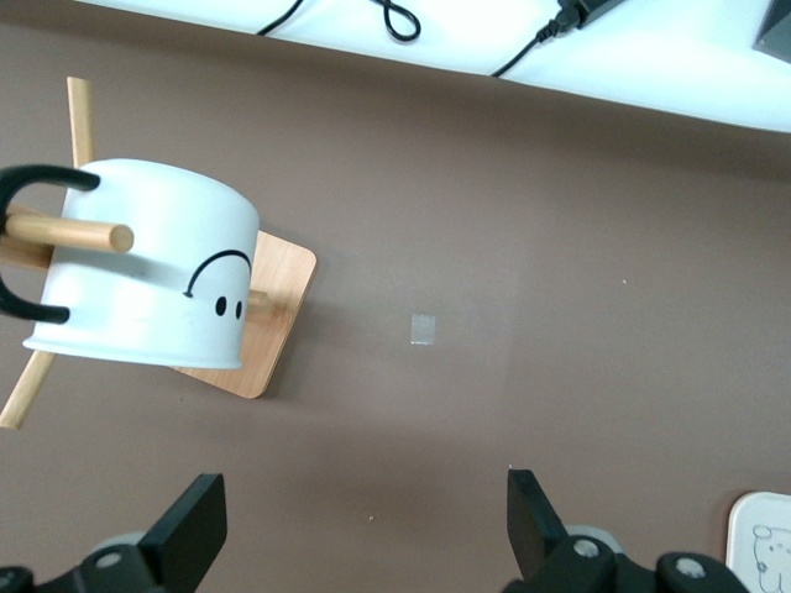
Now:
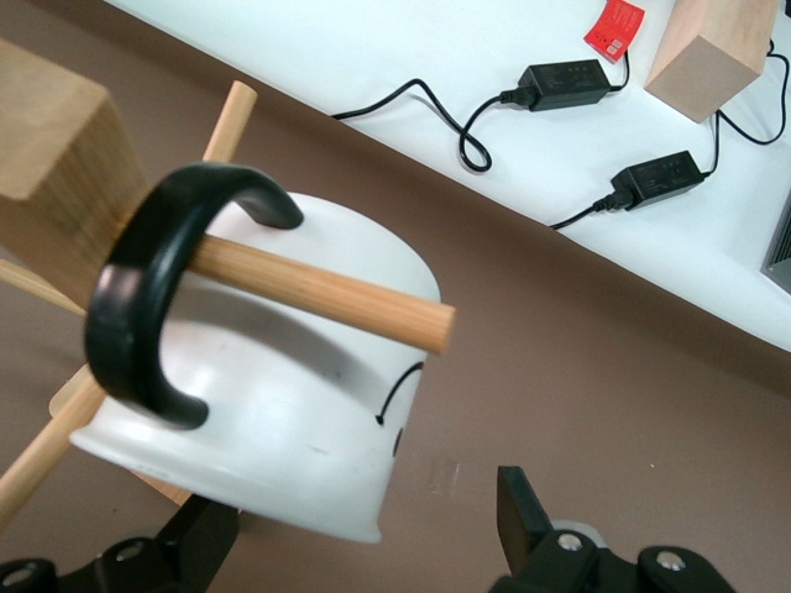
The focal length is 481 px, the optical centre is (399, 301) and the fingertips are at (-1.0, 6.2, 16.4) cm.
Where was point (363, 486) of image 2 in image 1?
[188, 335]
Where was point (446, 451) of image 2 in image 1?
[421, 307]
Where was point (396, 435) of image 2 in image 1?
[214, 301]
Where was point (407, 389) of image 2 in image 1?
[214, 271]
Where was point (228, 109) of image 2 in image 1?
[71, 98]
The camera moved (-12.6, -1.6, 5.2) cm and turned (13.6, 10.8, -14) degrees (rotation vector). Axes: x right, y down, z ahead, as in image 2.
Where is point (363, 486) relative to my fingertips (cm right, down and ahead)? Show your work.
Match in image 1: (188, 335)
Lens distortion: small
Without the rotation = (188, 335) rotated by (-13.6, -10.8, 14) degrees = (41, 390)
Shift in x = 41 − 363 = -322 px
Pixels from centre = 41 − 399 = -358 px
Depth = (focal length × move right − pixels from centre × move ahead) / shift = (481 × (-12.6) − (-358) × 5.2) / (-322) = (-6060.6 − (-1861.6)) / (-322) = -4199 / (-322) = 13.0 cm
Right of the camera = (x − centre x) × depth / focal length = (363 − 399) × 13.0 / 481 = -1.0 cm
Down from the camera = (y − centre y) × depth / focal length = (486 − 301) × 13.0 / 481 = 5.0 cm
From the fingertips = (right, down, depth) − fingertips = (-1.0, 5.0, 13.0) − (-1.0, 6.2, 16.4) = (0.0, -1.2, -3.4) cm
Is that point where the fingertips would close? maybe
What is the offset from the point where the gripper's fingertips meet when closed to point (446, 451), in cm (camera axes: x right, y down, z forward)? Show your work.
Match in image 1: (421, 307)
Lens distortion: small
Without the rotation = (421, 307) rotated by (-13.6, -10.8, 14) degrees = (313, 418)
Shift in x = 313 − 446 = -133 px
Pixels from centre = 313 − 399 = -86 px
Depth = (focal length × move right − pixels from centre × move ahead) / shift = (481 × (-12.6) − (-86) × 5.2) / (-133) = (-6060.6 − (-447.2)) / (-133) = -5613.4 / (-133) = 42.2 cm
Right of the camera = (x − centre x) × depth / focal length = (446 − 399) × 42.2 / 481 = 4.1 cm
Down from the camera = (y − centre y) × depth / focal length = (451 − 301) × 42.2 / 481 = 13.2 cm
From the fingertips = (right, down, depth) − fingertips = (4.1, 13.2, 42.2) − (-1.0, 6.2, 16.4) = (5.1, 7.0, 25.8) cm
Is that point where the fingertips would close? no
